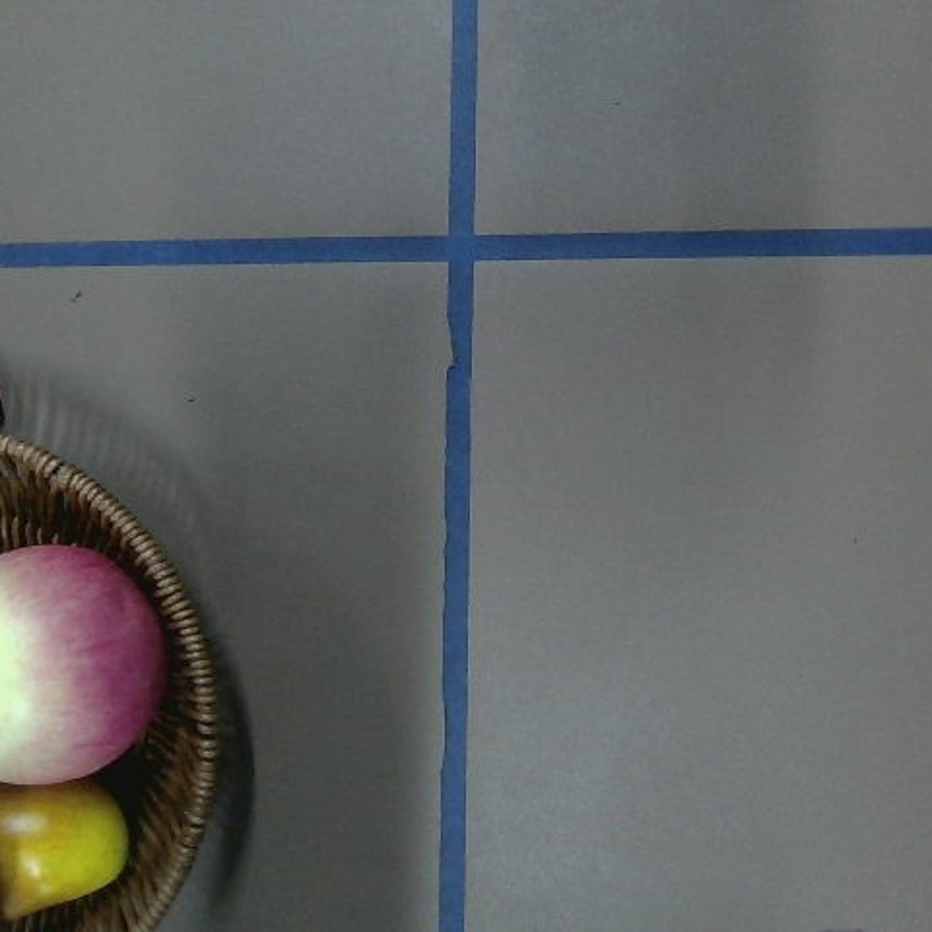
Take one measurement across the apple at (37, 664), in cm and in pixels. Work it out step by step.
Real size ≈ 7.8 cm
Edge pixels: (2, 555), (75, 777)
Size in pixels = √((75 − 2)² + (777 − 555)²) = 234 px
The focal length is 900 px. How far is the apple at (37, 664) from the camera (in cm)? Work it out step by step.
Depth = focal length × real size ÷ size in pixels = 900 × 7.8 ÷ 234 = 30.0 cm
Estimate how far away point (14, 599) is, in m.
0.290
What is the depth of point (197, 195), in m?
0.361
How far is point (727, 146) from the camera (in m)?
0.338
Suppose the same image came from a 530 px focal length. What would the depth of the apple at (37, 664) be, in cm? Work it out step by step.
Depth = focal length × real size ÷ size in pixels = 530 × 7.8 ÷ 234 = 17.7 cm
